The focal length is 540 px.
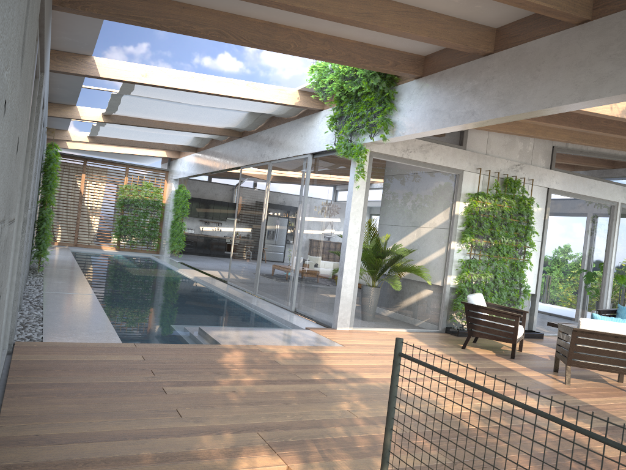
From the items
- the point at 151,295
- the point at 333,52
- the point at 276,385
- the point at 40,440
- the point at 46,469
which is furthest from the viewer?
the point at 151,295

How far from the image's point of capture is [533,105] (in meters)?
5.05

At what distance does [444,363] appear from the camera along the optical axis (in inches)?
251

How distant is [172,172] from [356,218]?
1298cm

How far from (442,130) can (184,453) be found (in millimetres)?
4619

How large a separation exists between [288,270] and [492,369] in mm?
4228

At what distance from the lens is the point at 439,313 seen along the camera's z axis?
878 centimetres

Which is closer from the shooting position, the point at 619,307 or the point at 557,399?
the point at 557,399

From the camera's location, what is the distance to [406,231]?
8.40 meters

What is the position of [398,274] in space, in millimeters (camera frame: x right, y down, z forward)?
(1328, 610, 8382)

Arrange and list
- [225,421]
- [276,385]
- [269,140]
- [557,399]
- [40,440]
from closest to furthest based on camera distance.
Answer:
[40,440], [225,421], [276,385], [557,399], [269,140]

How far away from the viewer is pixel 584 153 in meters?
10.0

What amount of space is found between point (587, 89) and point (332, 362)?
354 centimetres

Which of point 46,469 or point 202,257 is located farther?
point 202,257

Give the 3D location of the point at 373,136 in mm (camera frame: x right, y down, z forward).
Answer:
(820, -1331, 7308)

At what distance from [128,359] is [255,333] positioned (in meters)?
2.20

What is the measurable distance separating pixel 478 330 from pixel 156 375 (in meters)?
4.59

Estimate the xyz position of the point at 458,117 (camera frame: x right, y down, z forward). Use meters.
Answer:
(1.61, -1.29, 5.97)

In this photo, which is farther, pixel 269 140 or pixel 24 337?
pixel 269 140

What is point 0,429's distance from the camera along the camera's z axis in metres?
3.12

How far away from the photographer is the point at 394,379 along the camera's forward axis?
240 centimetres

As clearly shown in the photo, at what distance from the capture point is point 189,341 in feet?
21.0

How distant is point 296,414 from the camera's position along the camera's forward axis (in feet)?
13.1
